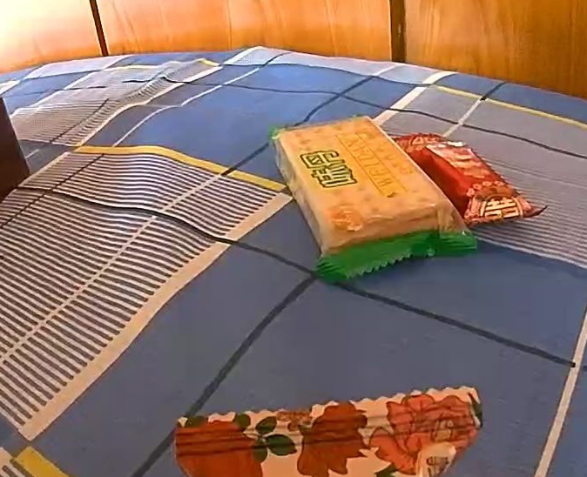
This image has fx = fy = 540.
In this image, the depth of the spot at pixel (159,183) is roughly 26.0 cm.
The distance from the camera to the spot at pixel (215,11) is 50.9 cm.
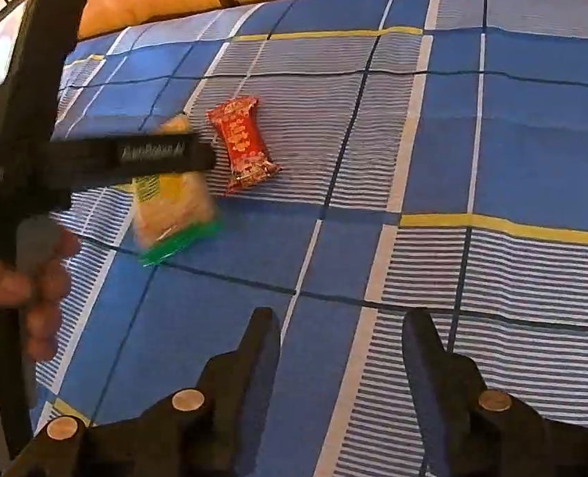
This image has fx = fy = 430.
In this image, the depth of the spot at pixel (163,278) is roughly 24.4 cm.
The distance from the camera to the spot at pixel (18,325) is 15.2 cm.
